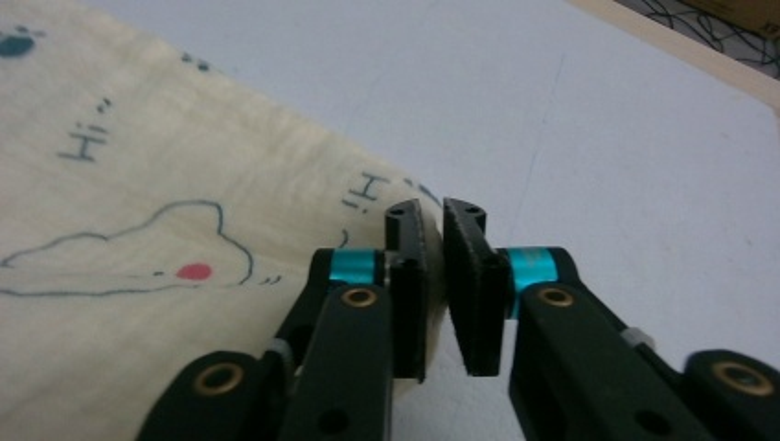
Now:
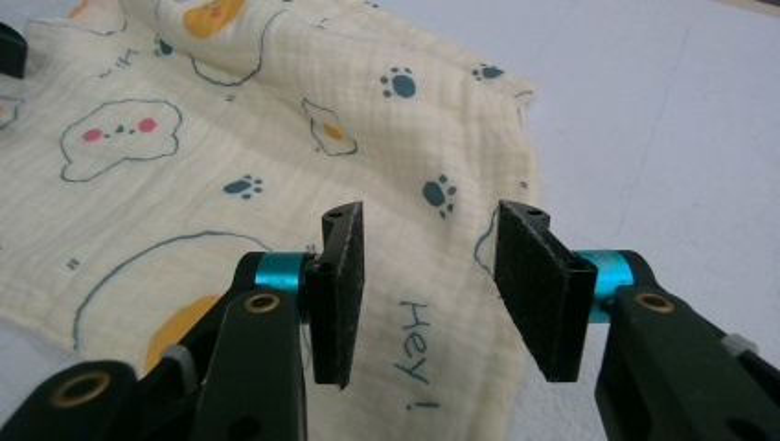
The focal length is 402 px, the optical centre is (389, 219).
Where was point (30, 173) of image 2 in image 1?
out of view
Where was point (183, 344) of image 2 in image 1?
on the gripper
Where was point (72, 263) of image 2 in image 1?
out of view
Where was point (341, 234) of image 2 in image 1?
on the gripper
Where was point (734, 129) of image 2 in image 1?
[604, 223]
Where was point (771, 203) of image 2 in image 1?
hidden
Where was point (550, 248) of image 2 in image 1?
on the gripper
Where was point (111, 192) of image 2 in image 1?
out of view
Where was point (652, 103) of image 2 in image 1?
[513, 182]
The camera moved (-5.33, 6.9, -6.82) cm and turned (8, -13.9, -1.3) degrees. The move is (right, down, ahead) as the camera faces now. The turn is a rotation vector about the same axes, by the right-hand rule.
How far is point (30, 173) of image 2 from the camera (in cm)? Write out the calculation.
Same point in image 1: out of view, so can't triangulate
Depth ~ 17.1 cm
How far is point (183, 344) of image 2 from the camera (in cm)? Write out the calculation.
Same point in image 1: it moves with the camera, so can't triangulate
Depth ~ 6.5 cm
